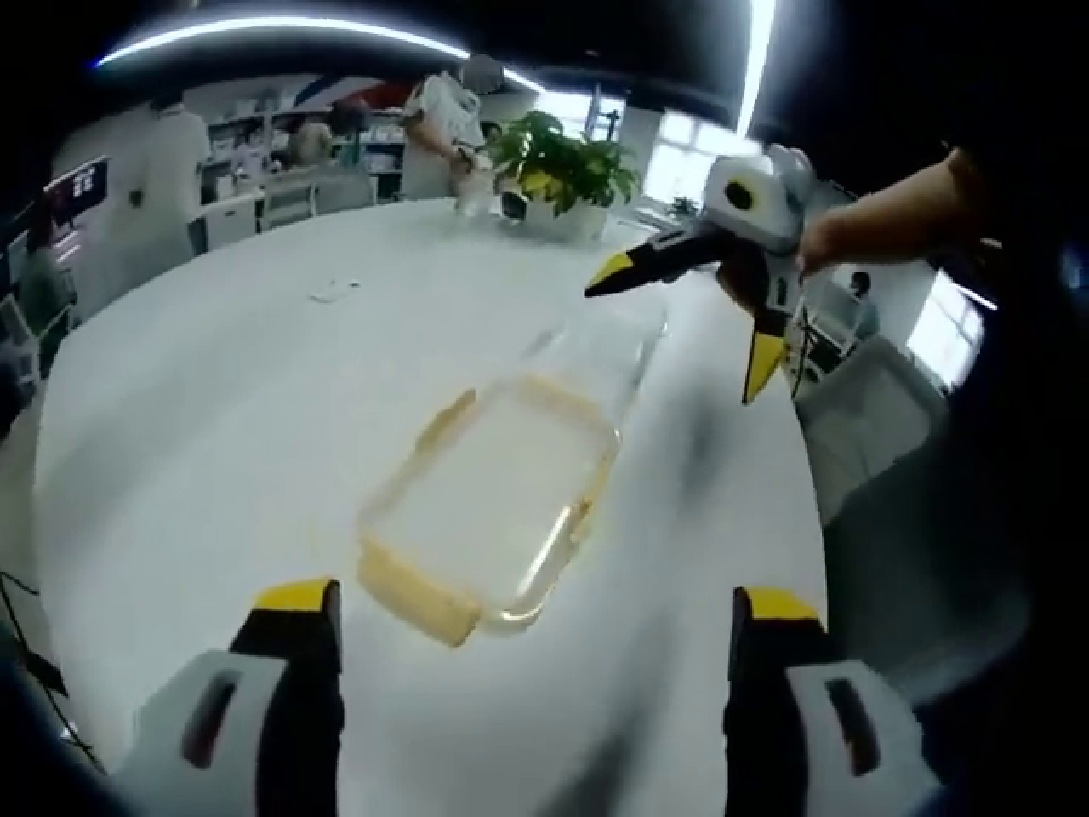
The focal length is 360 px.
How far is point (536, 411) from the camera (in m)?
0.277
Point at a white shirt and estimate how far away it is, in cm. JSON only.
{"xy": [421, 174], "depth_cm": 128.3}
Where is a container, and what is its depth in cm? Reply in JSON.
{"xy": [470, 535], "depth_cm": 18.9}
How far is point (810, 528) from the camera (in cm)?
23.8
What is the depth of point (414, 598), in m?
0.148
